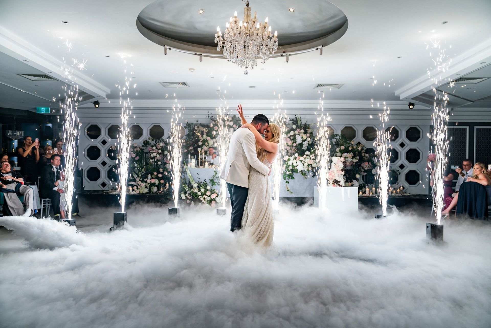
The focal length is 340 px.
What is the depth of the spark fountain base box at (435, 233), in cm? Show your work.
Opposite edges: (434, 223), (434, 240)
True span ≈ 21.2 cm
Span in the image = 240 - 223 = 17 px
Distance from the camera = focal length × true span / span in the image = 340 × 21.2 / 17 = 424.0 cm
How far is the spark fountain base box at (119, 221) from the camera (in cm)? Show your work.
Opposite edges: (120, 212), (120, 227)
True span ≈ 21.6 cm
Span in the image = 227 - 212 = 15 px
Distance from the camera = focal length × true span / span in the image = 340 × 21.6 / 15 = 489.6 cm
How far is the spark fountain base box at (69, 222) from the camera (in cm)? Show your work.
Opposite edges: (58, 220), (76, 223)
True span ≈ 22.3 cm
Span in the image = √((76 - 58)² + (223 - 220)²) = 18 px
Distance from the camera = focal length × true span / span in the image = 340 × 22.3 / 18 = 421.2 cm
